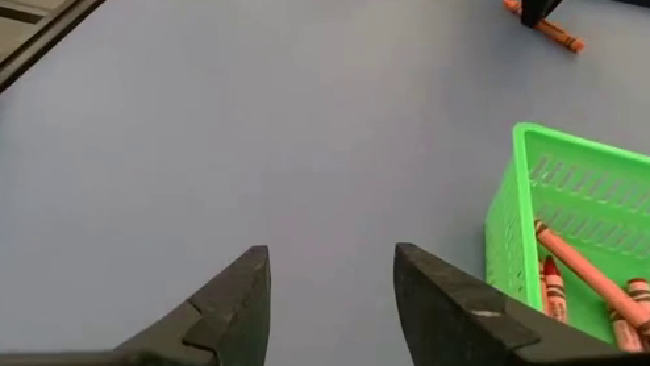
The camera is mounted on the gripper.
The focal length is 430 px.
Splitting the image down the middle and listing items per half, on which half's list, right or left, does the red crayon at <557, 296> not appear? Answer: left
From the camera's view, if the gripper moved a little leftward, would the space between it and the red crayon at <557, 296> get larger or smaller? Answer: larger
